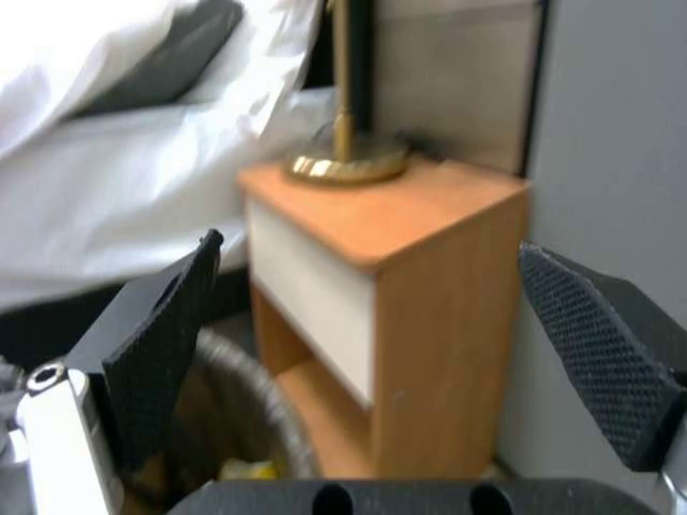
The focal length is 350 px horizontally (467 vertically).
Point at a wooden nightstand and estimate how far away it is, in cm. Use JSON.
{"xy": [385, 283], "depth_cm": 36.7}
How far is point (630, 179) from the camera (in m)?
0.430
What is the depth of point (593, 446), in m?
0.531
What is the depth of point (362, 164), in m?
0.547
